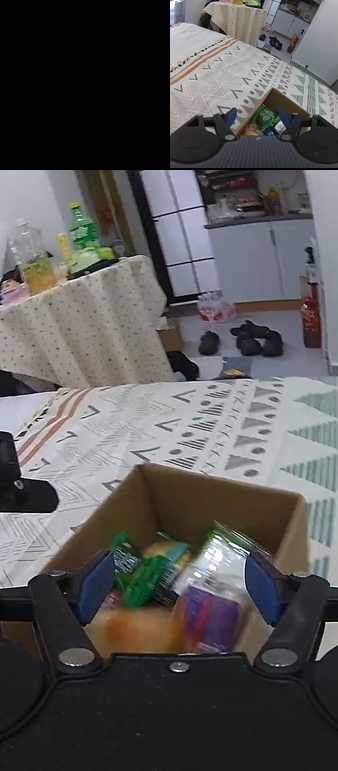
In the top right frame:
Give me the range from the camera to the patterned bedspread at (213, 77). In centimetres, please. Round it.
Around 37cm
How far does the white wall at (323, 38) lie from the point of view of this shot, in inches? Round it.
Around 41in
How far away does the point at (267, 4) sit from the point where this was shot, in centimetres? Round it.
Around 221cm
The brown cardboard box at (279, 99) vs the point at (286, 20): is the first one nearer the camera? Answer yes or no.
Yes
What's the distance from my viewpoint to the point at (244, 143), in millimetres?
Around 52mm
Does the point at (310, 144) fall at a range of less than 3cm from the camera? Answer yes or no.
No
